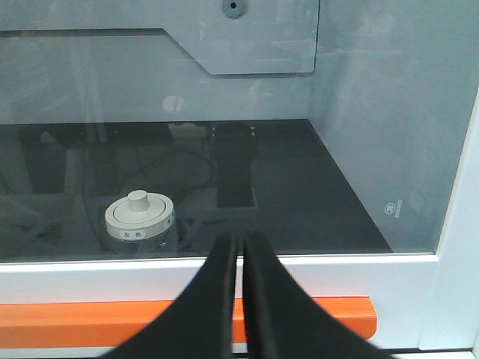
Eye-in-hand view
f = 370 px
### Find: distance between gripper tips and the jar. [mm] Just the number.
340

